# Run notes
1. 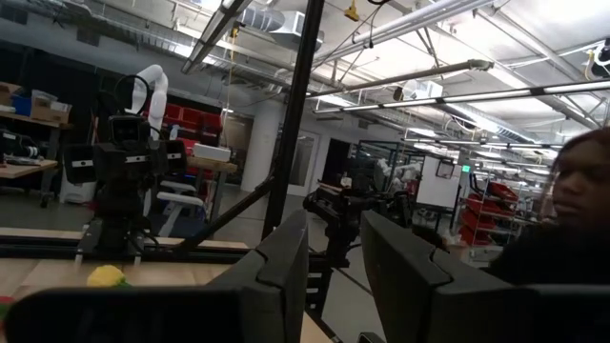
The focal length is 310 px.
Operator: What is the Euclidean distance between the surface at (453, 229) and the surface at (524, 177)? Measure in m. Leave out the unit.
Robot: 1.50
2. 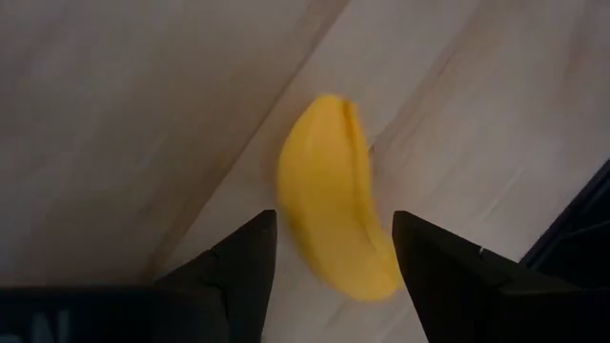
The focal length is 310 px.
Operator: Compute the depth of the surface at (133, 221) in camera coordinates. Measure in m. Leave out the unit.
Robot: 0.12
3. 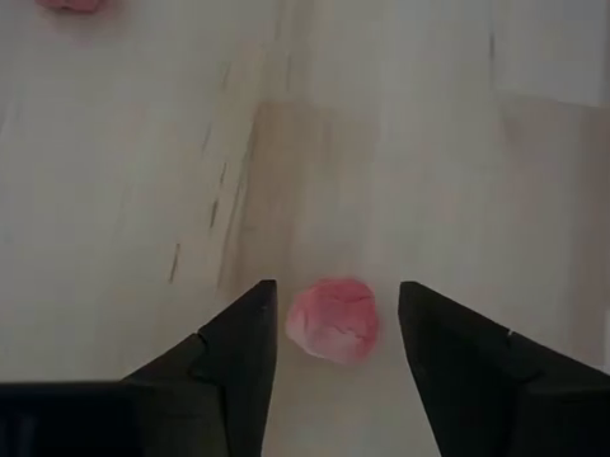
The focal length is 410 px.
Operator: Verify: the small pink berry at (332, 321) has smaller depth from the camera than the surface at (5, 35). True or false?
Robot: True
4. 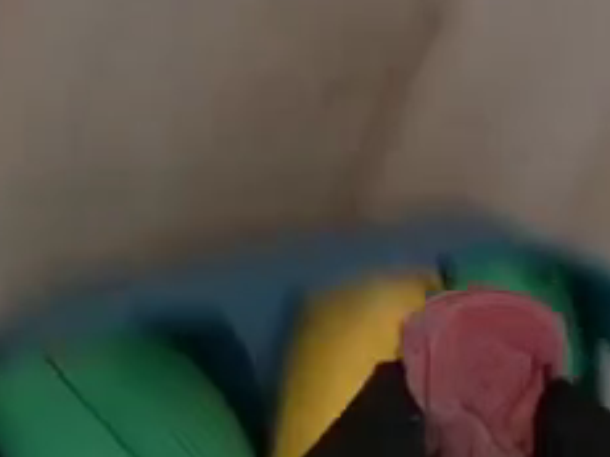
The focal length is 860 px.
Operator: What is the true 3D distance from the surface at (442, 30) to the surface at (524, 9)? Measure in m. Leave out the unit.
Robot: 0.02
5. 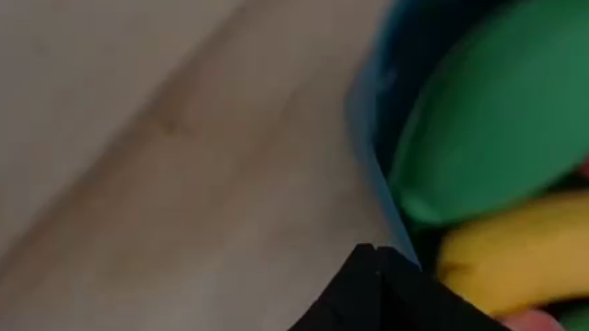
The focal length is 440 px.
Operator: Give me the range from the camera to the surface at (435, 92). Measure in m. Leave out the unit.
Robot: 0.11
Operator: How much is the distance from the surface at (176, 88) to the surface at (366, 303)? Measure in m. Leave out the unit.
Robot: 0.09
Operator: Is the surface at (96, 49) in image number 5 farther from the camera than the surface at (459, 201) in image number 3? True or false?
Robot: False
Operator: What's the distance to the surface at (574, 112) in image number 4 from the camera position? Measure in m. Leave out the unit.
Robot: 0.21
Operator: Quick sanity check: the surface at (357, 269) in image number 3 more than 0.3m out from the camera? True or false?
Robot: False
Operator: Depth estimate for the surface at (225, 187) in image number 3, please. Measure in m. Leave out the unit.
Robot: 0.15
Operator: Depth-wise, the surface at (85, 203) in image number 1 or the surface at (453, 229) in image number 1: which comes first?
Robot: surface at (85, 203) in image number 1
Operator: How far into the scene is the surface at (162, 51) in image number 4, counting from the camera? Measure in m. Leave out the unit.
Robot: 0.20
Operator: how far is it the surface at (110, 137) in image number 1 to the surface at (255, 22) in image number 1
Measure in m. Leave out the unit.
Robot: 3.02
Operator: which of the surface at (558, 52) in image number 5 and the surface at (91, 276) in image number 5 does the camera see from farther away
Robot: surface at (91, 276) in image number 5
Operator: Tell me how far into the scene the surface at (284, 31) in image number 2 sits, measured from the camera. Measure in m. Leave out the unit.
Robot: 0.11
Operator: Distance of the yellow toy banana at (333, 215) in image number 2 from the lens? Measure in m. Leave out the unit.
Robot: 0.11
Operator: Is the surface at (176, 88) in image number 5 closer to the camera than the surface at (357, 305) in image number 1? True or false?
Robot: True
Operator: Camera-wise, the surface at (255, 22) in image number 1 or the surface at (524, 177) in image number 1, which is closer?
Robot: surface at (255, 22) in image number 1
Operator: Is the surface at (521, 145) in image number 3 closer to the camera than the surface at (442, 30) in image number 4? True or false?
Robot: True
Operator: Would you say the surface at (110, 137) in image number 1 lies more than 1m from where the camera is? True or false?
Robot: False
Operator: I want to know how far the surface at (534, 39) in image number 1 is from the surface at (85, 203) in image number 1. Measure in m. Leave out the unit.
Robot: 5.43
